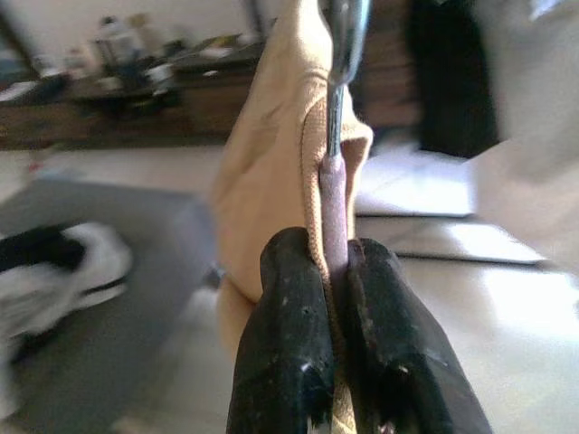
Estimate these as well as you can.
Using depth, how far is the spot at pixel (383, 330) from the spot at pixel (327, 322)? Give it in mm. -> Around 10 mm.
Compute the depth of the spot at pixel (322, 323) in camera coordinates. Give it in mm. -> I'd say 63 mm.
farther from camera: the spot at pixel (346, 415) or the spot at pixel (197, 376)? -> That's the spot at pixel (197, 376).
